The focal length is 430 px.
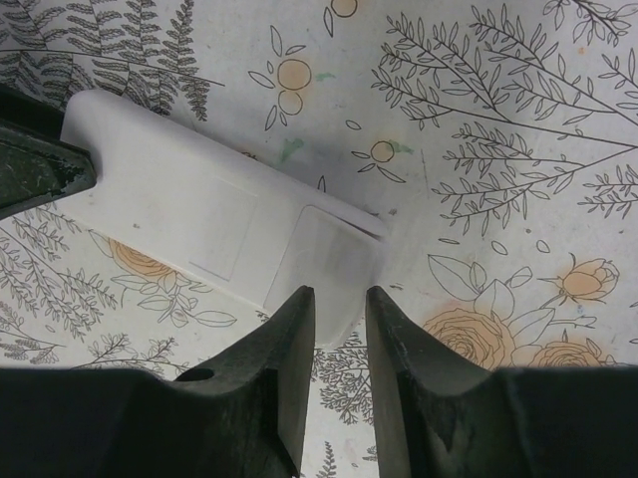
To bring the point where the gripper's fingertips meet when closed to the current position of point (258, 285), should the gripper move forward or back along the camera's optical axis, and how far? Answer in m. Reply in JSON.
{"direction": "forward", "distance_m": 0.021}

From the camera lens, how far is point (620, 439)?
29 millimetres

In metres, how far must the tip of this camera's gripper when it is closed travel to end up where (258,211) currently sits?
0.044

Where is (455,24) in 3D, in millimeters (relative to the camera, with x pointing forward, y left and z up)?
(141, -45, 72)

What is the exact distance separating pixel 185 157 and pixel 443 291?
0.111 meters

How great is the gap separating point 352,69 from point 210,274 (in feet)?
0.312

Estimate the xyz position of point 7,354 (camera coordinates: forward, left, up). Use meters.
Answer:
(0.243, 0.171, -0.063)

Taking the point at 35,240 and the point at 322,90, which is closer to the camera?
the point at 322,90

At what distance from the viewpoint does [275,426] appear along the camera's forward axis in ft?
0.223

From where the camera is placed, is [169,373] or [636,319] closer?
[636,319]

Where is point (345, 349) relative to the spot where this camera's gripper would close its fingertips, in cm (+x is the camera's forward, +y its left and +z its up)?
(4.1, -0.5, -2.9)

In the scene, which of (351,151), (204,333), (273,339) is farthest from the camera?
(204,333)

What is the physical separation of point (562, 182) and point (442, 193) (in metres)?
0.042

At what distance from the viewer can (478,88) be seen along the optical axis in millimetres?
145

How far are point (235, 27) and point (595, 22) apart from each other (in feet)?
0.398

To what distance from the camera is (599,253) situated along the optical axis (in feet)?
0.497

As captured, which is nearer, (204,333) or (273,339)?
(273,339)

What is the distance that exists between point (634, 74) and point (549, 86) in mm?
25

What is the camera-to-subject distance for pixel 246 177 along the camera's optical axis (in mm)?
159

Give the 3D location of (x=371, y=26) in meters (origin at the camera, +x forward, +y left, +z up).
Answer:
(0.148, -0.018, 0.073)

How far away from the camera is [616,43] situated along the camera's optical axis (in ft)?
0.430

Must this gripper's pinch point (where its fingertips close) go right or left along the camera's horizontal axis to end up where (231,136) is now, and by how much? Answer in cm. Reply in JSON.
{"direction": "left", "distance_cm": 4.1}

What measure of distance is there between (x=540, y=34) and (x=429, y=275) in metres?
0.092

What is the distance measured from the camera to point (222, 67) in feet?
0.540

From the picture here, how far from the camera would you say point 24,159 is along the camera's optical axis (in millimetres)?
150

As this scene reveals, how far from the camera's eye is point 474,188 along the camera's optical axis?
15.6 cm

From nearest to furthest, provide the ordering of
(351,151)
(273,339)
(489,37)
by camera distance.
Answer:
(273,339) → (489,37) → (351,151)
